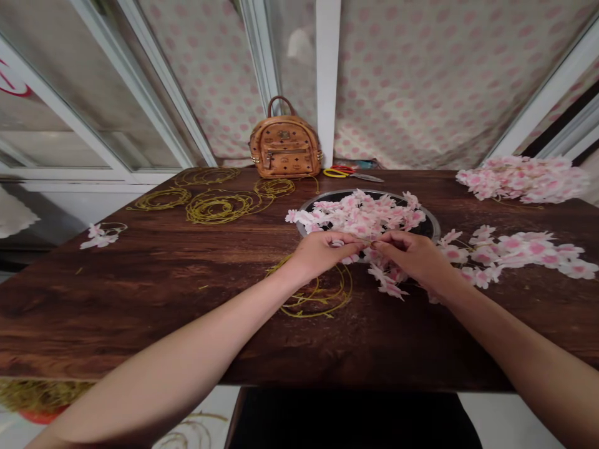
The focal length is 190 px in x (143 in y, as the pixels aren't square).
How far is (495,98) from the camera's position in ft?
1.639

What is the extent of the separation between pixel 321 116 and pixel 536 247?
628mm

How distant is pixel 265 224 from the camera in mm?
443

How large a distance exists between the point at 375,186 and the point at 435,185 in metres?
0.183

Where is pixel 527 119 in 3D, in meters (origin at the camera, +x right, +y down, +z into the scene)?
(0.682, -0.419, 0.497)

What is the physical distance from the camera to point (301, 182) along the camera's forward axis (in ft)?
1.929

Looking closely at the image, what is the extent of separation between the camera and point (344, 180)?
61.0 centimetres

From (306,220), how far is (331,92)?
18.59 inches

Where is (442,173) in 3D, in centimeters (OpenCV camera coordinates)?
(50.2, -23.6, 62.1)

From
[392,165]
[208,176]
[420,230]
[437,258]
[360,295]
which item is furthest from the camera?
[392,165]

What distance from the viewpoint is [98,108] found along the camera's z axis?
68.4 centimetres

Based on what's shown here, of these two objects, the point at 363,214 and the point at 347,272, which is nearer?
the point at 347,272

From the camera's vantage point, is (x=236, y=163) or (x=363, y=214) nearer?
(x=363, y=214)

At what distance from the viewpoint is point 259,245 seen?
1.270 feet

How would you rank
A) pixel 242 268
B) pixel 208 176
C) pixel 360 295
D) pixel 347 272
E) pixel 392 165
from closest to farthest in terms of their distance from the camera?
1. pixel 360 295
2. pixel 347 272
3. pixel 242 268
4. pixel 208 176
5. pixel 392 165

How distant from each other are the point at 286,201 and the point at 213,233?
0.639ft

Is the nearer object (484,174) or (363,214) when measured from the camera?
(363,214)

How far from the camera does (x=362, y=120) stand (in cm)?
62.8

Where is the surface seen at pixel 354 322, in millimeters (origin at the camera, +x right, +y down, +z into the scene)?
(74, 173, 255)

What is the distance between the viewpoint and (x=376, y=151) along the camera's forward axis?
728 millimetres

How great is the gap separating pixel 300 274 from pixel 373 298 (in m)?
0.135

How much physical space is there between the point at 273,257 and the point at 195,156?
68.6 cm

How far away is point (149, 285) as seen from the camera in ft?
1.117
